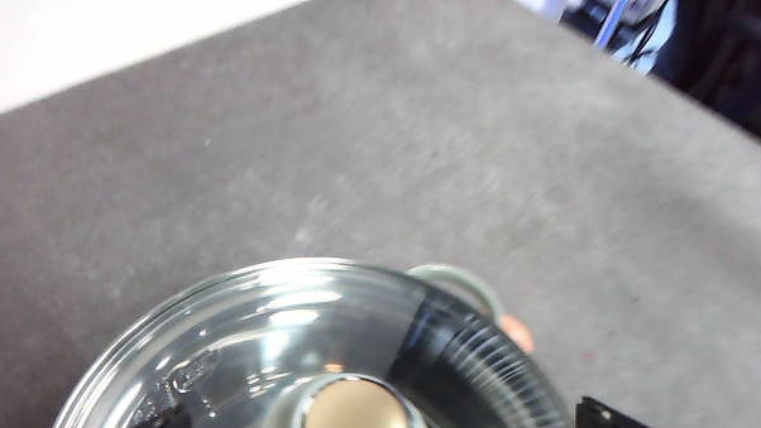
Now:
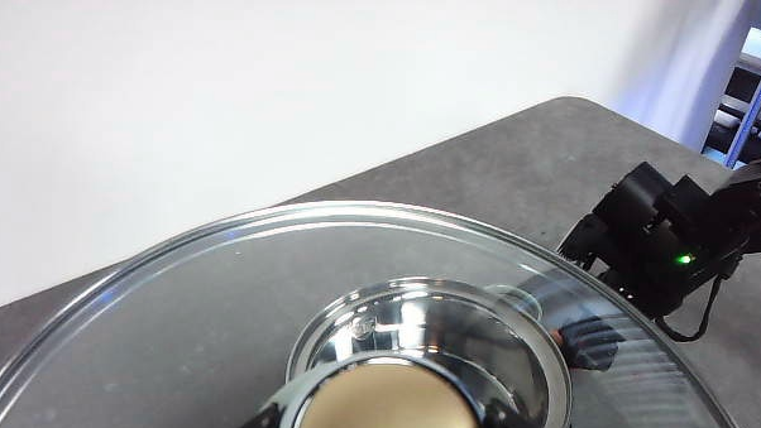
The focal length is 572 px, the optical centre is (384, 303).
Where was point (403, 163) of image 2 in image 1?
[223, 42]
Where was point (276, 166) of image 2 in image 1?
[2, 43]
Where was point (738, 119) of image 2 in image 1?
[588, 2]
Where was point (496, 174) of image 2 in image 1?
[359, 65]
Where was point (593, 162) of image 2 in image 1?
[479, 51]
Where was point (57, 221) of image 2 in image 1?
out of view
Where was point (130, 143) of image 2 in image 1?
out of view
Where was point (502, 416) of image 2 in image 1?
on the gripper
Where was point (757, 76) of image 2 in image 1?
out of view
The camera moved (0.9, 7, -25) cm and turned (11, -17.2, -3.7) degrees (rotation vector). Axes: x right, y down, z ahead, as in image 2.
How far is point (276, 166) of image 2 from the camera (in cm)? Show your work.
Match in image 1: (2, 43)
Lens distortion: small
Without the rotation = (2, 43) rotated by (-11, 17.2, 3.7) degrees = (240, 176)
Disparity in x = 240 - 276 = -36 px
Pixels from centre = 240 - 384 = -144 px
Depth = (focal length * move right - pixels from centre * move ahead) / disparity = (572 * 0.9 - (-144) * (-25)) / (-36) = (514.8 - 3600) / (-36) = -3085.2 / (-36) = 85.7 cm
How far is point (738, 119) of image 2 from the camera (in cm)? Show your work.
Match in image 1: (588, 2)
Lens distortion: small
Without the rotation = (588, 2) rotated by (-11, 17.2, 3.7) degrees = (802, 114)
Disparity in x = 802 - 738 = 64 px
Pixels from centre = 802 - 384 = 418 px
Depth = (focal length * move right - pixels from centre * move ahead) / disparity = (572 * 0.9 - 418 * (-25)) / 64 = (514.8 - (-10450)) / 64 = 10964.8 / 64 = 171.3 cm
